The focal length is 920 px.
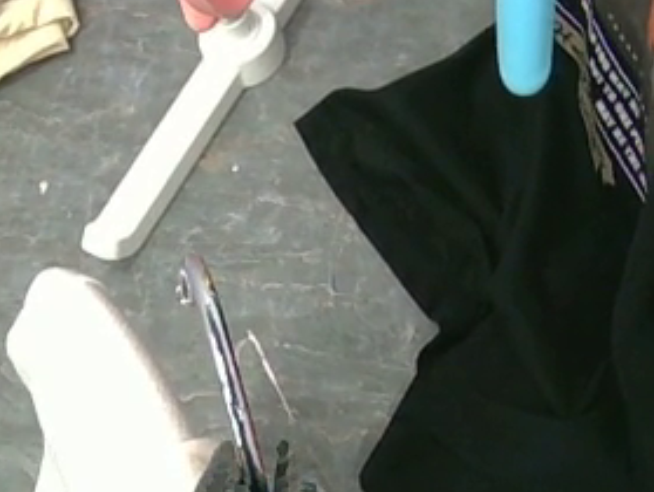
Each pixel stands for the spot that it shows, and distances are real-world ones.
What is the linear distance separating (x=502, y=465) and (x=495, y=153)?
0.654ft

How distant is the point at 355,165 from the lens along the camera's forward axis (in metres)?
0.607

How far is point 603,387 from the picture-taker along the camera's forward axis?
470mm

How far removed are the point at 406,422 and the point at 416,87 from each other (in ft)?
0.707

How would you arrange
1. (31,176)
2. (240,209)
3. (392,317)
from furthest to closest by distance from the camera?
(31,176)
(240,209)
(392,317)

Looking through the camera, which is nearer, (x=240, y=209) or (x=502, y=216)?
(x=502, y=216)

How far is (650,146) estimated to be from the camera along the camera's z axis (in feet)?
1.529

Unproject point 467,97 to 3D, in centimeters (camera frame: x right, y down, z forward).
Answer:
(8.9, -9.3, 60.6)

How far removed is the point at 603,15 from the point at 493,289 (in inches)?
6.01

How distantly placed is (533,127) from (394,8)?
16.0cm

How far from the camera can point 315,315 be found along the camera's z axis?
57.9cm

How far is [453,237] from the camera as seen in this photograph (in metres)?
0.567

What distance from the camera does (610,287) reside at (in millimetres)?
505

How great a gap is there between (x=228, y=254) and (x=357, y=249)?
0.086 metres

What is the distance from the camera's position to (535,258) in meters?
0.516

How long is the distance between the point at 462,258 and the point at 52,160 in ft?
1.027

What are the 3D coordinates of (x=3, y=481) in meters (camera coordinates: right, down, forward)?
(-0.208, 0.151, 0.565)

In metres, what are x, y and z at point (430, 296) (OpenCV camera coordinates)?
(0.062, 0.031, 0.563)

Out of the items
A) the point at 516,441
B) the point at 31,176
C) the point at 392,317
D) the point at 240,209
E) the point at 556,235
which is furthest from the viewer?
the point at 31,176

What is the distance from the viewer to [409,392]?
0.531 metres

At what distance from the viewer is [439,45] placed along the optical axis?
0.655 m

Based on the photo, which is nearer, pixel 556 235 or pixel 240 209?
pixel 556 235

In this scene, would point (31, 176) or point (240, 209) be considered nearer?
point (240, 209)
